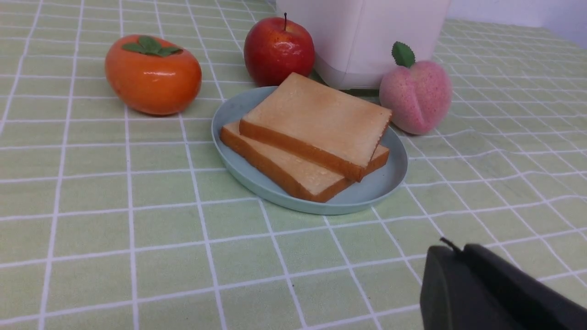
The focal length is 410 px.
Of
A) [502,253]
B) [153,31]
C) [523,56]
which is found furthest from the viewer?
[523,56]

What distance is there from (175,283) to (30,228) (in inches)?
3.98

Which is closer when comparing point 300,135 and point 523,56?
point 300,135

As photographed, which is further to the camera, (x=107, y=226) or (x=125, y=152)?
(x=125, y=152)

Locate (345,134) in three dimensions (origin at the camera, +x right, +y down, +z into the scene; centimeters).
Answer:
(4.3, -3.1, 36.3)

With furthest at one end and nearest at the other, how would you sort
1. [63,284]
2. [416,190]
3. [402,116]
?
[402,116], [416,190], [63,284]

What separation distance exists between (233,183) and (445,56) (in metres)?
0.52

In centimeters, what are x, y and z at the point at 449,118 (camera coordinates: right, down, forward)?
(19.2, -6.5, 52.0)

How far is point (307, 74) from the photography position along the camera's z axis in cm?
46.4

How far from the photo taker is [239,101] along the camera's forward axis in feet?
1.35

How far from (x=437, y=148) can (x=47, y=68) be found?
1.351 feet

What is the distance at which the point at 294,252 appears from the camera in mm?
296

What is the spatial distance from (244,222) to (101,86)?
22.2 centimetres

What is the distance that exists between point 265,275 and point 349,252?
0.07 metres

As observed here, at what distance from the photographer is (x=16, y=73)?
39.9cm

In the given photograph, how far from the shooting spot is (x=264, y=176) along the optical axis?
35.1 centimetres

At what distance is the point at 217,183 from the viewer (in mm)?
335

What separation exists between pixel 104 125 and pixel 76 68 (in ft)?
0.36

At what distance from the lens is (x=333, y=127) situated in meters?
0.37

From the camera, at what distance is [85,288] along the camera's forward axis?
242 mm

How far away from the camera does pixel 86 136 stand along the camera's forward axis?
1.140 ft

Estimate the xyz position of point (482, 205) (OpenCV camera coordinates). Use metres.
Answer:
(0.174, 0.033, 0.388)

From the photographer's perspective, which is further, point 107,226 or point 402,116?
point 402,116
